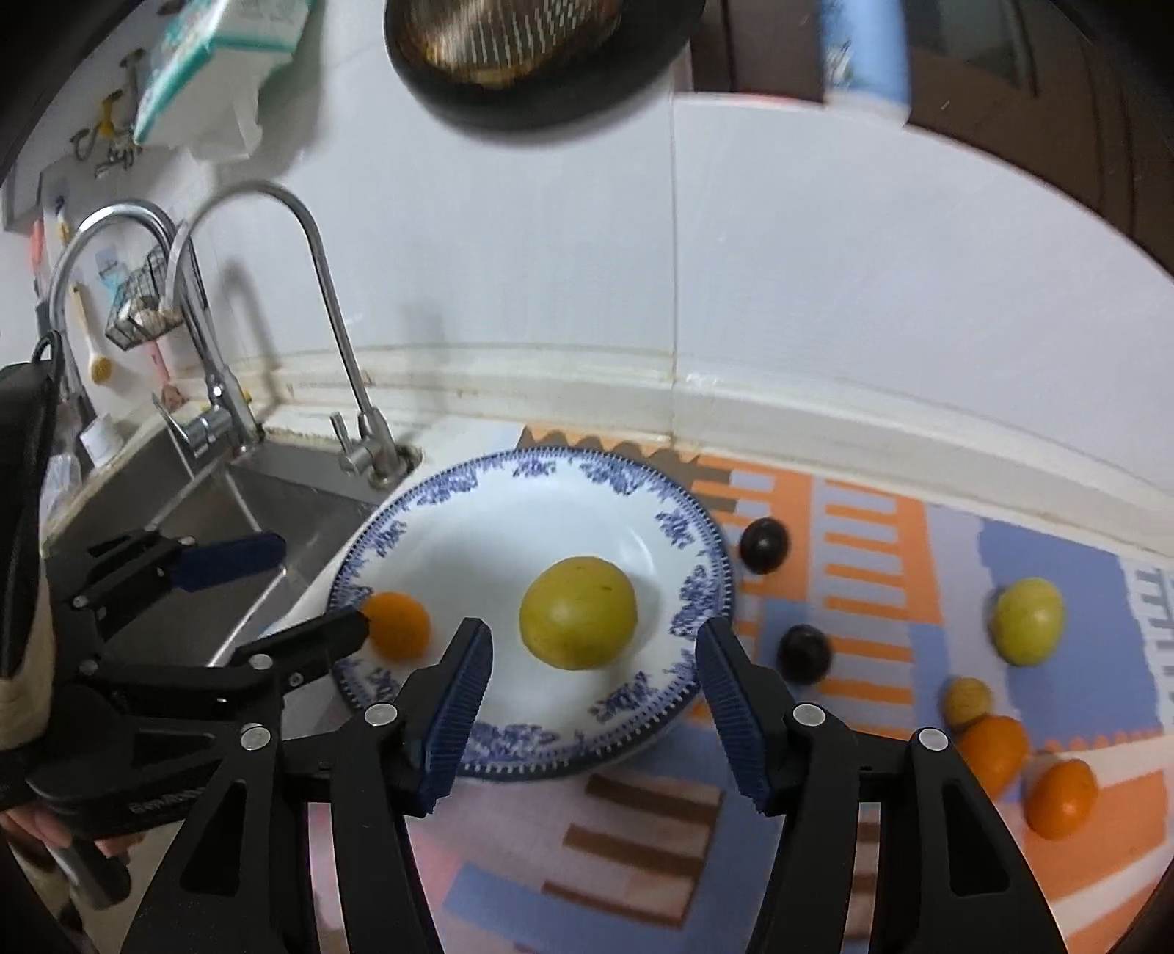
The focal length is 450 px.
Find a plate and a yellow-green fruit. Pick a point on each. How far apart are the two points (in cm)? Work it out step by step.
Plate: at (467, 538), depth: about 26.2 cm
Yellow-green fruit: at (577, 617), depth: about 16.8 cm
Gap across the image: about 7.3 cm
Depth gap = 26.2 - 16.8 = 9.4 cm
Distance = sqrt(gap across the image^2 + depth gap^2) = sqrt(7.3^2 + 9.4^2) = 11.9 cm
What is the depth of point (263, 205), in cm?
30.5
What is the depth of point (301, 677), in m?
0.106
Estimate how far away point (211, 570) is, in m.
0.131
